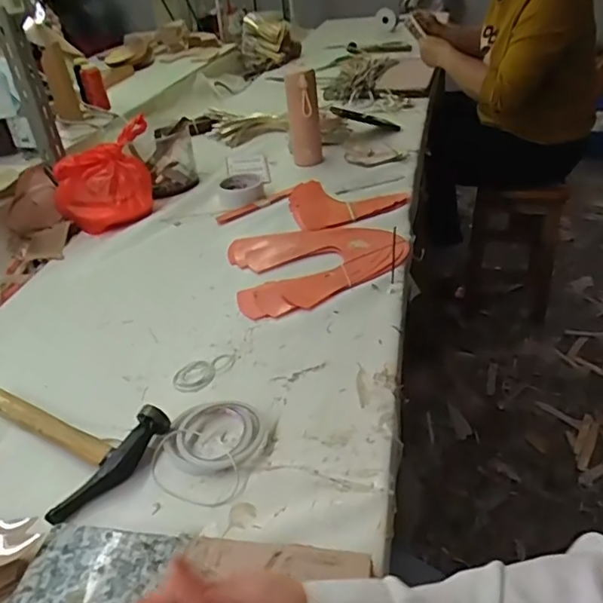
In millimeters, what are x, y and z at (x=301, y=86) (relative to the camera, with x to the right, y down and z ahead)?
(-1, -449, 1174)

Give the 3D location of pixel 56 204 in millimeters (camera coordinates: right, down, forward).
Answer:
(-469, -185, 1074)

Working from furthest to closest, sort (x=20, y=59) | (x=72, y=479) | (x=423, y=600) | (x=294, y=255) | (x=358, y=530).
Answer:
1. (x=20, y=59)
2. (x=294, y=255)
3. (x=72, y=479)
4. (x=358, y=530)
5. (x=423, y=600)

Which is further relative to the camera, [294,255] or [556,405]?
[556,405]

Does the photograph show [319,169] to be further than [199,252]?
Yes

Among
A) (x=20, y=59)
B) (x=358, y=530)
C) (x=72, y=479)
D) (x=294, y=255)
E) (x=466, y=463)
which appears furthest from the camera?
(x=466, y=463)

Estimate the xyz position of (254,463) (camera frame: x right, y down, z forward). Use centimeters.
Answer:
(-4.7, 16.2, 56.3)

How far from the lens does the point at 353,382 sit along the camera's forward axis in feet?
2.130

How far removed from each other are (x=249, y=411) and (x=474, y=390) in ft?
3.897

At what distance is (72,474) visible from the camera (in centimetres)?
57.2

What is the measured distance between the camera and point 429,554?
1.187m

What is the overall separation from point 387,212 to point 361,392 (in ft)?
1.473

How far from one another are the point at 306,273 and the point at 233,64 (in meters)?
1.775

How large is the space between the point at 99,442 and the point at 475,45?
1.695m

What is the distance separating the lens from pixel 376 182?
1131 mm

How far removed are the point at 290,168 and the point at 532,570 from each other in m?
1.025

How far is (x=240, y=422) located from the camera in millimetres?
606

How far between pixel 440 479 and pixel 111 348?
3.108 feet

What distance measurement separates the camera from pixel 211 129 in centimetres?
152.8

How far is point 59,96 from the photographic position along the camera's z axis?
1.360m

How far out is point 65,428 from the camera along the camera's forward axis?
60.3cm

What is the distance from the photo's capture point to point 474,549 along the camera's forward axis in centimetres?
121.9

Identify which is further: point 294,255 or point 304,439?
point 294,255
